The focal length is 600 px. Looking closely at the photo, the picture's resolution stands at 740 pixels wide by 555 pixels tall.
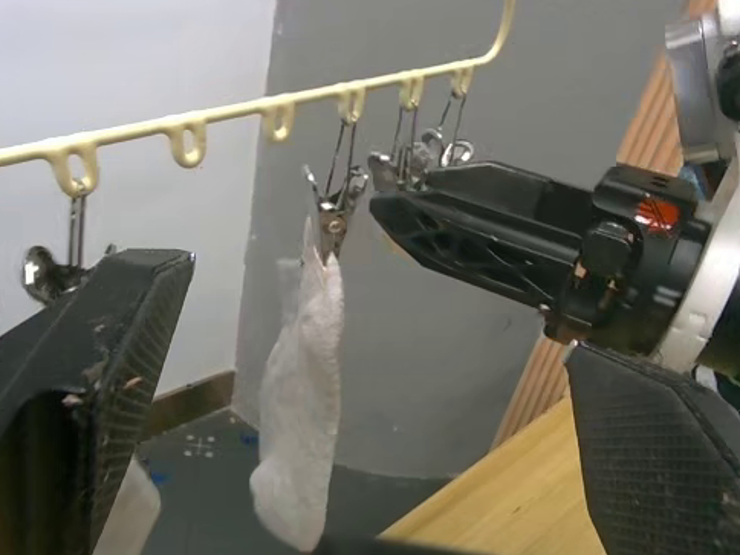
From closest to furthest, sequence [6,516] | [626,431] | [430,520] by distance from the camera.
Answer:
[6,516] → [626,431] → [430,520]

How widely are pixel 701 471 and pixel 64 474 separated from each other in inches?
2.86

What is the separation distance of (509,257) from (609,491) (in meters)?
0.098

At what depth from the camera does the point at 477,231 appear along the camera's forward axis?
0.180m

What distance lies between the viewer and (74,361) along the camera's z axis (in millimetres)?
63

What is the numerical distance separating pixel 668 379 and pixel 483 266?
0.101m

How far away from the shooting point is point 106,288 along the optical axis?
0.248 feet

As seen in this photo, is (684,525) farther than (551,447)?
No

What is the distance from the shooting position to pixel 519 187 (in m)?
0.194

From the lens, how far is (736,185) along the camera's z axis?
6.17 inches

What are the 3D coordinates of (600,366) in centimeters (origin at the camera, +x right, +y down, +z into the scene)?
(3.7, 1.4, 9.7)

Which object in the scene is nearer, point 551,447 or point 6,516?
point 6,516

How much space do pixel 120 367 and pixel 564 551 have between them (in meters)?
0.421

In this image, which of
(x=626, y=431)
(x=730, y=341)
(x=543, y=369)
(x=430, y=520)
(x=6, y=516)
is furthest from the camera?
(x=543, y=369)

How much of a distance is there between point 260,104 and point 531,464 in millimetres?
406

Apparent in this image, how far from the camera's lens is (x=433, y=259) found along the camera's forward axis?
0.191m

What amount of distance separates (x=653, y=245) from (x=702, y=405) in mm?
98

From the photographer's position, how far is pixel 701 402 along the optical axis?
78 millimetres

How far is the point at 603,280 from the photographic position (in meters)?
0.173

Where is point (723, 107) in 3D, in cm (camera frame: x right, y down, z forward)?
(8.6, -4.1, 15.0)

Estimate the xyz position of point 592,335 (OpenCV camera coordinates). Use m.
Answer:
(0.065, 0.017, 0.178)

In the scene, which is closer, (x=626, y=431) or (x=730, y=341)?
(x=626, y=431)

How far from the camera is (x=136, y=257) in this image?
0.086 metres
